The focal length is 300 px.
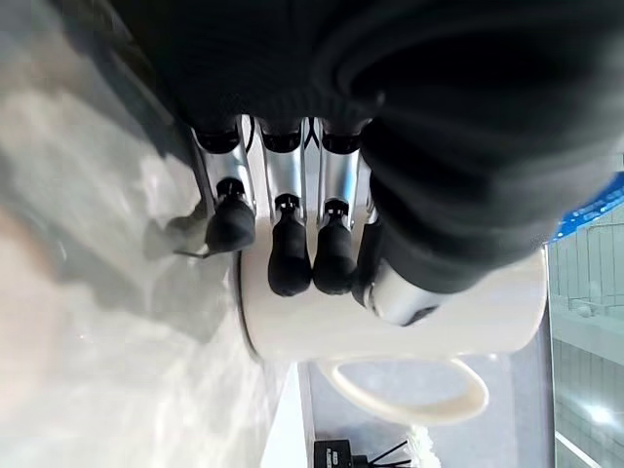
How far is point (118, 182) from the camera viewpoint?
0.233 ft

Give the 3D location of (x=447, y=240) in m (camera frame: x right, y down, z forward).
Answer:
(0.030, -0.003, 0.070)

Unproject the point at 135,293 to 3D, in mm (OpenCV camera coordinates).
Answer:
(-45, 10, 76)

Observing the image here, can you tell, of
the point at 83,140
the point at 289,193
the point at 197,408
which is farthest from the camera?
the point at 289,193

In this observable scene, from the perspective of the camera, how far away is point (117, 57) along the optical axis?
0.072 metres

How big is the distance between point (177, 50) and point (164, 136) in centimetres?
3.1

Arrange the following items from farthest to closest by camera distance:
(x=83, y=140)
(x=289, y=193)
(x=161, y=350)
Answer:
(x=289, y=193), (x=161, y=350), (x=83, y=140)

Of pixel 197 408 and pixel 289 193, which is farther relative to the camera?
pixel 289 193

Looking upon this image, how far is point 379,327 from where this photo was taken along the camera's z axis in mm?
163

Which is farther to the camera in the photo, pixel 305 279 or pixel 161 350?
pixel 305 279

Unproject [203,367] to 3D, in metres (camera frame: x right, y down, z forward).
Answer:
(-0.043, 0.042, 0.113)

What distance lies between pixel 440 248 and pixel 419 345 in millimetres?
108

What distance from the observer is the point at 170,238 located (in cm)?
9.3

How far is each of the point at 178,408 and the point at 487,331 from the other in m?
0.143

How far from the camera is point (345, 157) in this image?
0.117 m

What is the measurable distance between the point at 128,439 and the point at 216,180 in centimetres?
8.3

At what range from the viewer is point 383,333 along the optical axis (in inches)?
6.45

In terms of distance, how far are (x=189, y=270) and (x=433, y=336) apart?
12.4 centimetres

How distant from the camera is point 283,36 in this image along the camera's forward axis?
0.061m

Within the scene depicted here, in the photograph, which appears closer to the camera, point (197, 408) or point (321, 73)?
point (321, 73)

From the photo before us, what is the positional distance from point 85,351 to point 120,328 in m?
0.010

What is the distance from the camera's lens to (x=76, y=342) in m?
0.058

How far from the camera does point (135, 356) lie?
2.94 inches
